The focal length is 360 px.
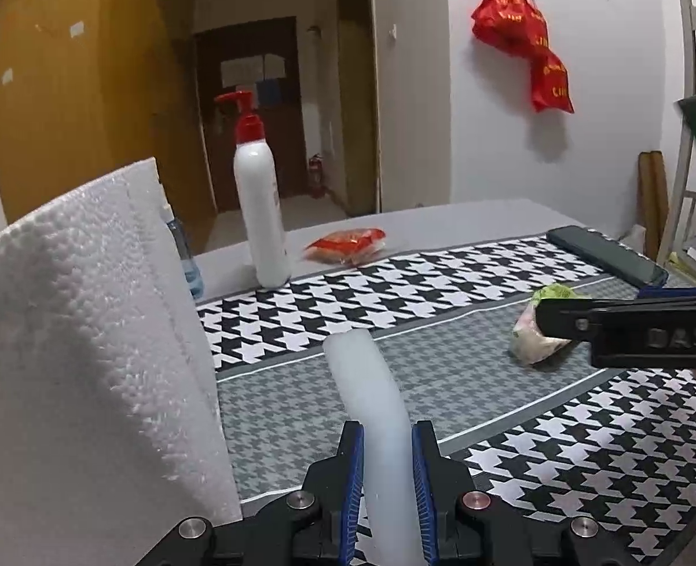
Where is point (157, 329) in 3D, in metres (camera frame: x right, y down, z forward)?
(-0.075, 0.015, 0.125)

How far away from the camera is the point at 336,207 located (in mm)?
3328

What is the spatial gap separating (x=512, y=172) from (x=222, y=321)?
1.445 meters

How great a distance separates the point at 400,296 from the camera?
321 mm

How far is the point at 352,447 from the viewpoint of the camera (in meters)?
0.101

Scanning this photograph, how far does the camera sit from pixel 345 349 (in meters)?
0.153

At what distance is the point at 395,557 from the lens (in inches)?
3.51

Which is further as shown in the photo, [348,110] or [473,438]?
[348,110]

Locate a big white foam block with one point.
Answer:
[59,354]

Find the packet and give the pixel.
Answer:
(534, 331)

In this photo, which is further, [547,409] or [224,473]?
[547,409]

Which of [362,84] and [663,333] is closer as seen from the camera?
[663,333]

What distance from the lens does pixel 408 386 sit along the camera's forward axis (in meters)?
0.220

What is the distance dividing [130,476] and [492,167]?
1537 mm

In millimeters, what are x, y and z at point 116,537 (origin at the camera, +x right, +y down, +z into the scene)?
(-97, 93, 92)

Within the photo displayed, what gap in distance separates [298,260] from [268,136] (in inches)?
138.94

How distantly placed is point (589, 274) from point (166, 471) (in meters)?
0.410

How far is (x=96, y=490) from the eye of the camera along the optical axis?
3.23 inches

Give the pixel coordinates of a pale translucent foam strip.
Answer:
(369,394)

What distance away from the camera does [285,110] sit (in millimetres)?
3414
